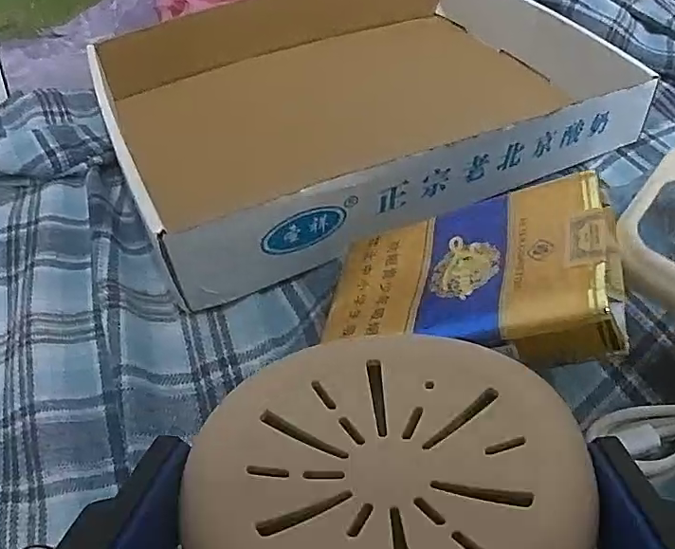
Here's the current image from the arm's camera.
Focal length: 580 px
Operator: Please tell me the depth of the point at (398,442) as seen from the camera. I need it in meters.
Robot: Around 0.110 m.
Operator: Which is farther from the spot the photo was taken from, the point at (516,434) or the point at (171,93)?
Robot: The point at (171,93).
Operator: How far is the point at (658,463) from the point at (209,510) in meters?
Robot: Around 0.116 m.
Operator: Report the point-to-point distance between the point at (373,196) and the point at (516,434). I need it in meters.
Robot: Around 0.114 m.
